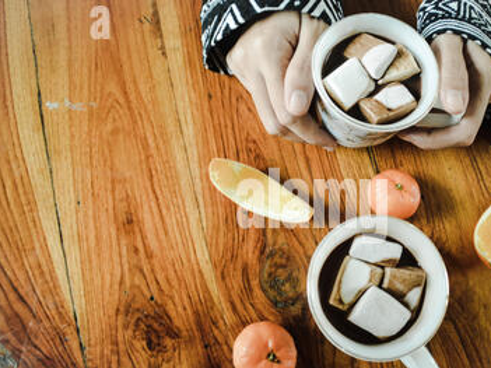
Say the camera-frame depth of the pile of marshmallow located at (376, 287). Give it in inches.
13.0 in.
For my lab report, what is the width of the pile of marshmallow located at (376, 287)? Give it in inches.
2.6 in.
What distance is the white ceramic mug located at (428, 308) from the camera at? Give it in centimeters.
33.1 cm.
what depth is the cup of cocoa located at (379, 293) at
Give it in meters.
0.328 m.
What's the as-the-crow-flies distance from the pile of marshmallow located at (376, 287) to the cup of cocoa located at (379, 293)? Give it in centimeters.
0.5 cm.
